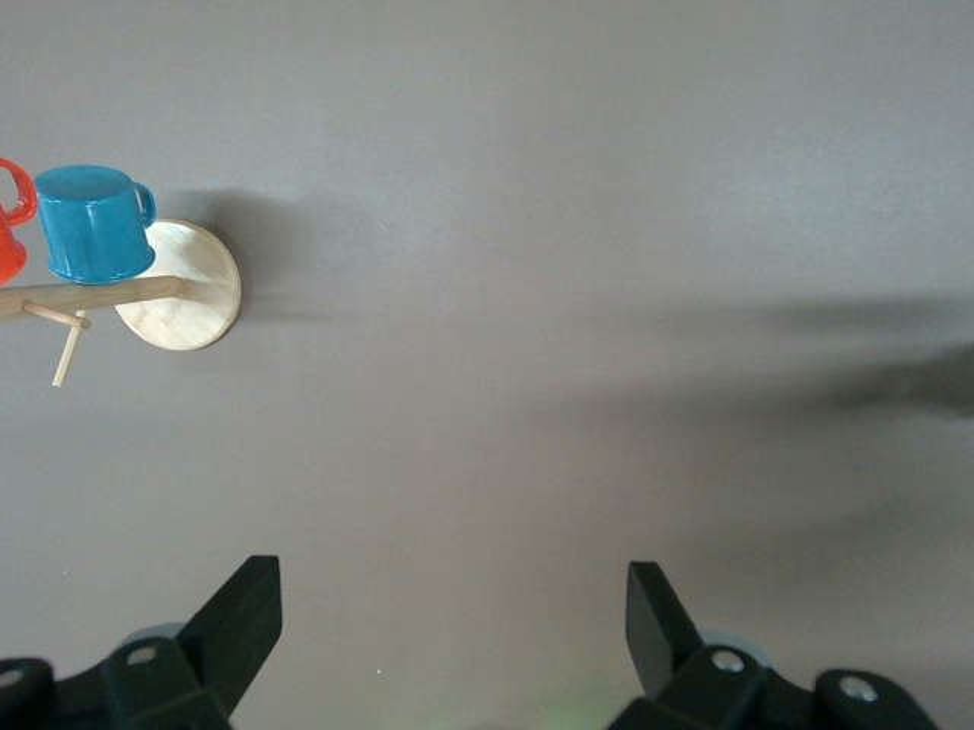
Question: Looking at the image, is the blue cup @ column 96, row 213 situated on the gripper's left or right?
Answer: Left

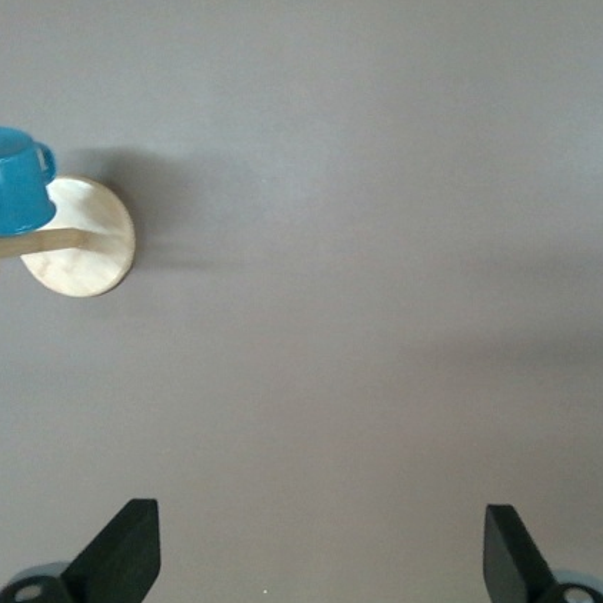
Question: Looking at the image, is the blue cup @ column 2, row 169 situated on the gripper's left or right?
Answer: Left

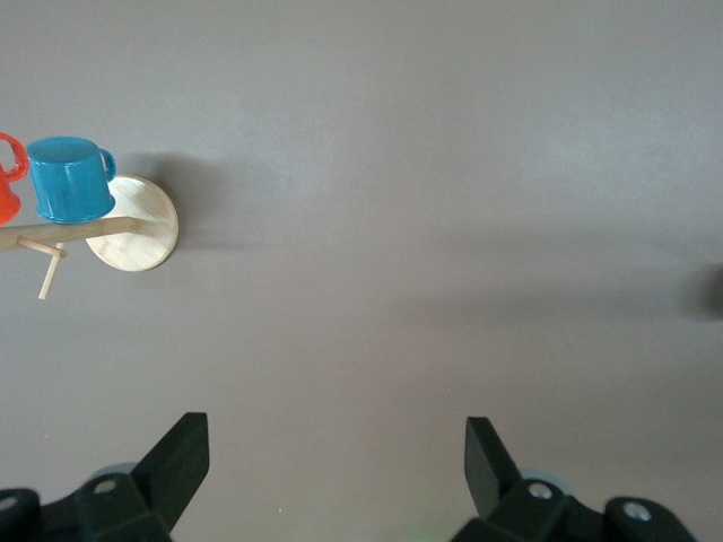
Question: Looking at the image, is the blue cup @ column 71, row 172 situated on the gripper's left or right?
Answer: Left

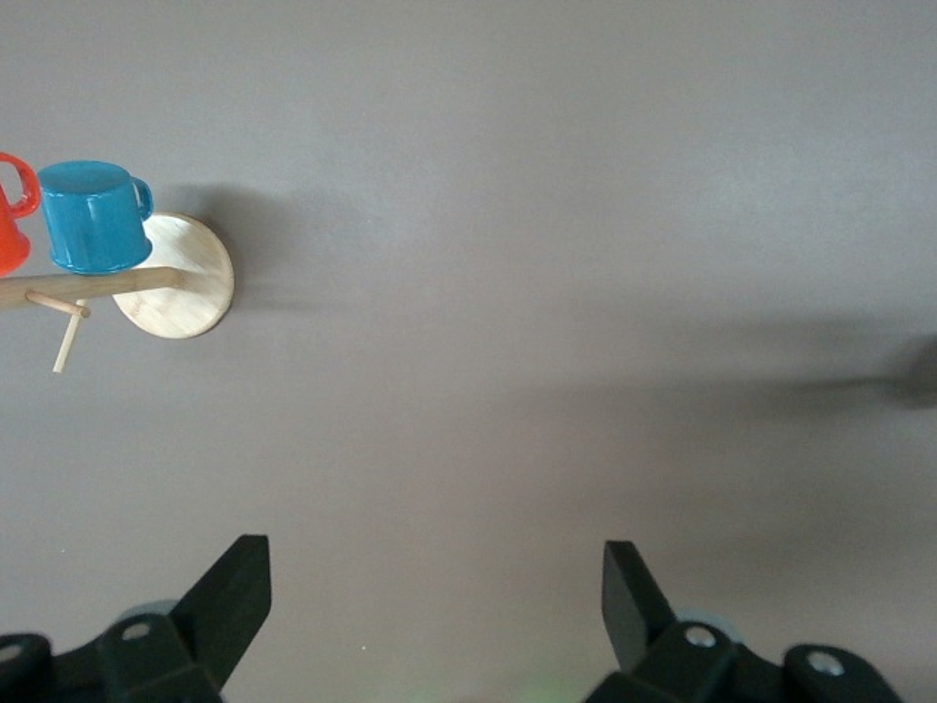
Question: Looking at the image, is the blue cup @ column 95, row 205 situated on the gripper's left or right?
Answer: Left

